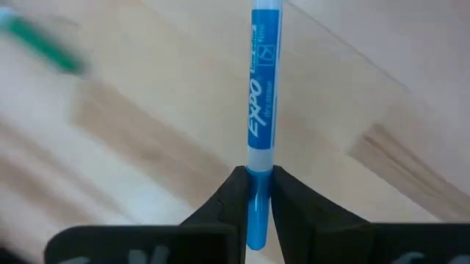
To guard the green marker at (15, 25) against a sideways collision with the blue-capped white marker at (266, 13), on which side of the green marker at (15, 25) should a bumper go, right or left?
right
With the origin at the blue-capped white marker at (266, 13) and x increasing to the right in the image, is the green marker at (15, 25)'s x coordinate negative or positive?
negative
If the camera were focused on the blue-capped white marker at (266, 13), would switching to the green marker at (15, 25) mean focusing farther away?
yes
